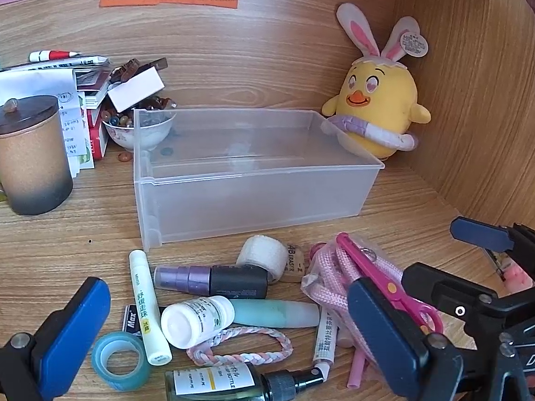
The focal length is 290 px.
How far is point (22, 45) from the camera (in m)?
0.307
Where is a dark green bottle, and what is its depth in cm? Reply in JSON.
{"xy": [212, 398], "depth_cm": 12.1}
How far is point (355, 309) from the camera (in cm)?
9.7
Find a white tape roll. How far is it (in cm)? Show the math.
Pixel: (264, 251)
Opposite edges: (243, 245), (284, 266)
Span in the image = √((284 − 243)² + (266 − 245)²) = 46 px
Actual span ≈ 3.7 cm
Distance = focal length × actual span ÷ span in the image = 290 × 3.7 ÷ 46 = 23.3 cm
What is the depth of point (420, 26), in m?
0.357
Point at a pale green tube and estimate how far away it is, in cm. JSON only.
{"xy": [251, 312], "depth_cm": 19.9}
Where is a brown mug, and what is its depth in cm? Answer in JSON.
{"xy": [23, 140], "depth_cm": 21.7}
